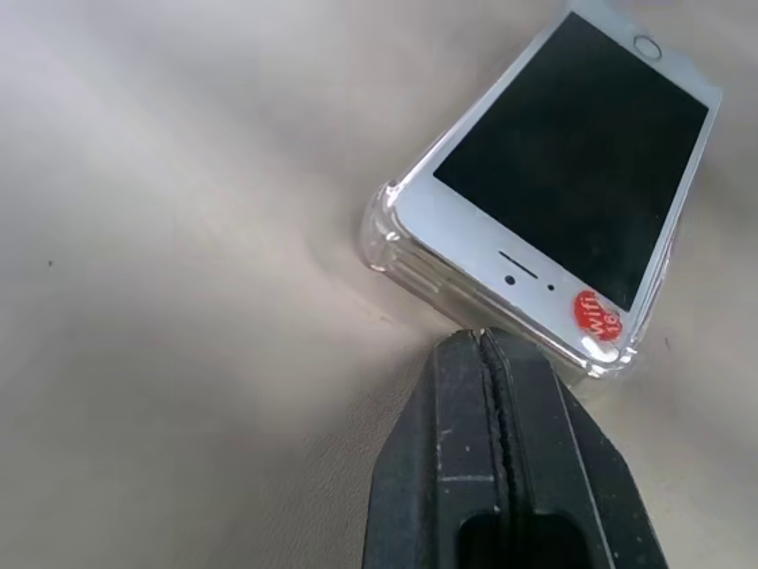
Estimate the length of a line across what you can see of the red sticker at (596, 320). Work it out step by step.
Actual span ≈ 1.1 cm
Edges: (575, 297), (615, 340)
Span in the image = √((615 − 575)² + (340 − 297)²) = 59 px
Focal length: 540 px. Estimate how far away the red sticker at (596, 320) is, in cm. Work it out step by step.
Depth = focal length × actual span ÷ span in the image = 540 × 1.1 ÷ 59 = 10.1 cm
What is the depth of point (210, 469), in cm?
8.2
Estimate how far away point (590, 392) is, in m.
0.108
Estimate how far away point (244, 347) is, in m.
0.093
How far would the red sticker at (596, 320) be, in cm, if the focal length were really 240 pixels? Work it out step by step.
Depth = focal length × actual span ÷ span in the image = 240 × 1.1 ÷ 59 = 4.5 cm
